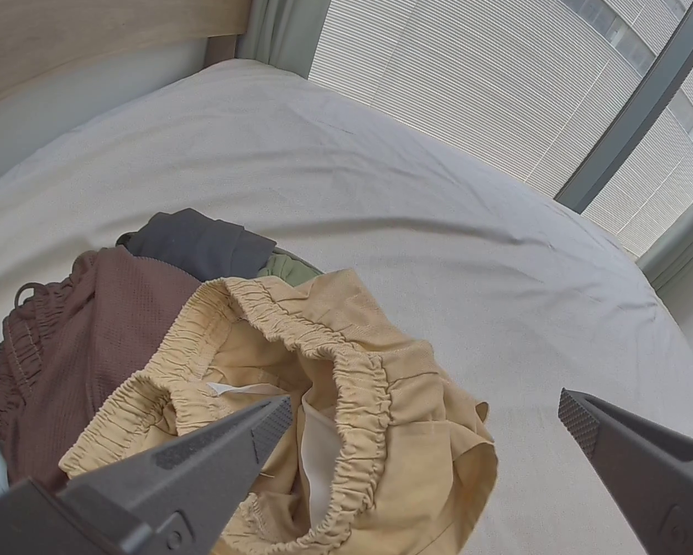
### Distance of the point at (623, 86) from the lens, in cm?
~71.4 centimetres

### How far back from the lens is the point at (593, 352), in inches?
~16.1 inches

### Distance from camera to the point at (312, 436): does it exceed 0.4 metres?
No

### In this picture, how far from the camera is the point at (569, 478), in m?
~0.245 metres

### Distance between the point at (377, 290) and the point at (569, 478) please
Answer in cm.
~35.4 centimetres

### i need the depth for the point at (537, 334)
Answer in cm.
~40.2 centimetres

